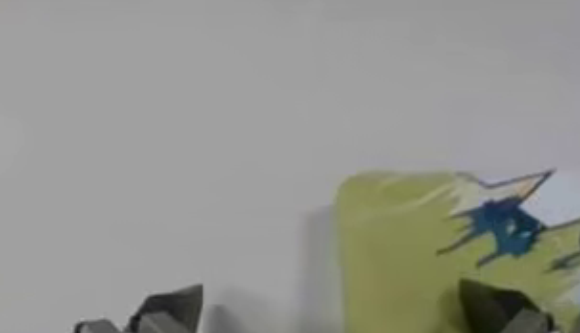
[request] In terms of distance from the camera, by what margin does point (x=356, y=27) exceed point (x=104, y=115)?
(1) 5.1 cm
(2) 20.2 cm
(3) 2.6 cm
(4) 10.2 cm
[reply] 4
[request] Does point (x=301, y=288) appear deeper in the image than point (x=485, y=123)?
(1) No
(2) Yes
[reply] 1
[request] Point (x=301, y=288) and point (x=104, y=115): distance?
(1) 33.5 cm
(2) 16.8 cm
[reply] 2
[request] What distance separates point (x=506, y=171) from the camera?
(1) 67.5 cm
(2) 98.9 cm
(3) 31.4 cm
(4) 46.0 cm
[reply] 3
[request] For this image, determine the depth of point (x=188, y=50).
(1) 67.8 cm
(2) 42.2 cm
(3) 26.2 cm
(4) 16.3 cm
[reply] 2
